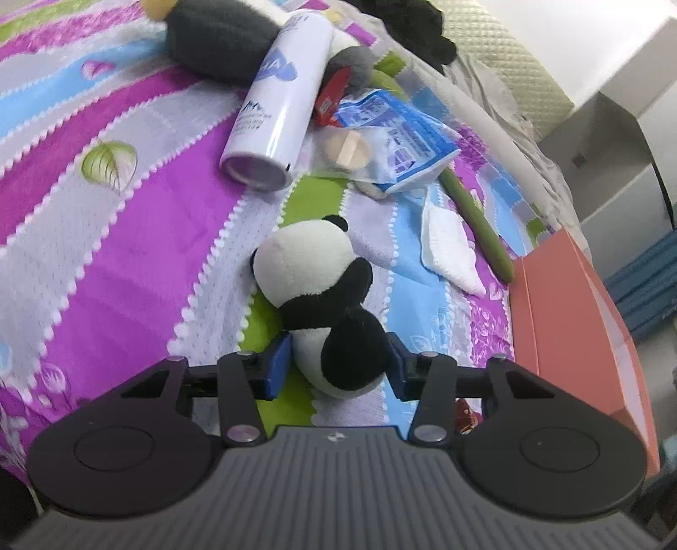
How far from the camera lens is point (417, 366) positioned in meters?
0.10

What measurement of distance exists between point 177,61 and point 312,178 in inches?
8.68

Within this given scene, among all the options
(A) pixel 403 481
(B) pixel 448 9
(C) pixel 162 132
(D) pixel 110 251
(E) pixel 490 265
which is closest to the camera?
(A) pixel 403 481

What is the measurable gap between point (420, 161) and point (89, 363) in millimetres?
342

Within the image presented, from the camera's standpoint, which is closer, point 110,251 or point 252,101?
point 110,251

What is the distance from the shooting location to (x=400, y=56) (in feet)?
1.80

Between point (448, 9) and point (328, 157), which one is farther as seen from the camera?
point (448, 9)

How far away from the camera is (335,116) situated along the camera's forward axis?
0.35 meters

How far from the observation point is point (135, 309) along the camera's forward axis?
13.5 centimetres

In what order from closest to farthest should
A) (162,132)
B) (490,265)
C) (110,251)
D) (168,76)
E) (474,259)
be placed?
(110,251), (162,132), (168,76), (474,259), (490,265)

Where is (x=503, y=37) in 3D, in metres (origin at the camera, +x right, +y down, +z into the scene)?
(0.982, -1.353, 1.308)

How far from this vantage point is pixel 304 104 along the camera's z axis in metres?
0.24

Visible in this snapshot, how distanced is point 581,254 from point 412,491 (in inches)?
20.31

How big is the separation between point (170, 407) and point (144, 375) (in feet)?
0.07

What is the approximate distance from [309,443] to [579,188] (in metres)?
2.44

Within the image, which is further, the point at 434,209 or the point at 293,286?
the point at 434,209

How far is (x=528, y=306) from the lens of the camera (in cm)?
35.6

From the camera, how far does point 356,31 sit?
511 millimetres

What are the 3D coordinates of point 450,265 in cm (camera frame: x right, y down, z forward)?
(11.9, -0.1, 32.0)

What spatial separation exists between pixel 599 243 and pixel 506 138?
5.737 ft

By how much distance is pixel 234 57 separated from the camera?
0.26m

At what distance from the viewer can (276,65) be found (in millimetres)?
230

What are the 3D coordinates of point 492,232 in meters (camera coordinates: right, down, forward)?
(0.227, -0.049, 0.422)
